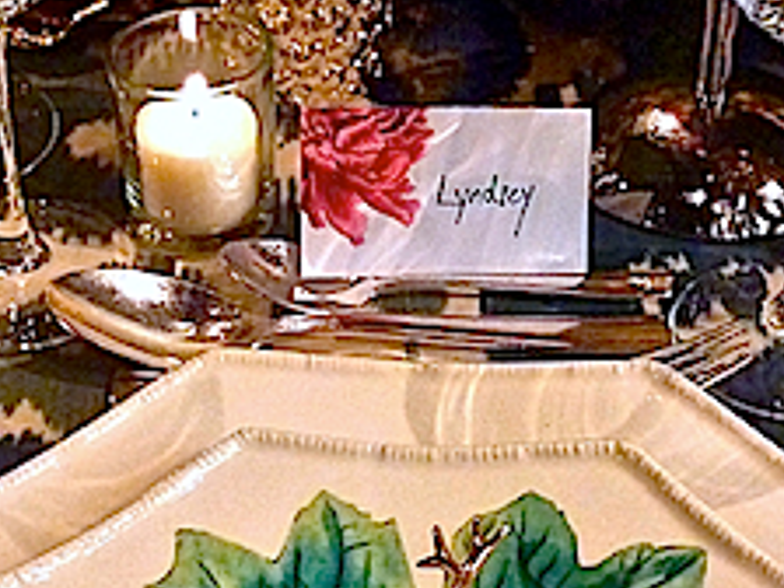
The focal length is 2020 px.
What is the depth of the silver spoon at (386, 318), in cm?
62.1
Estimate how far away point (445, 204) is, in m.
0.605
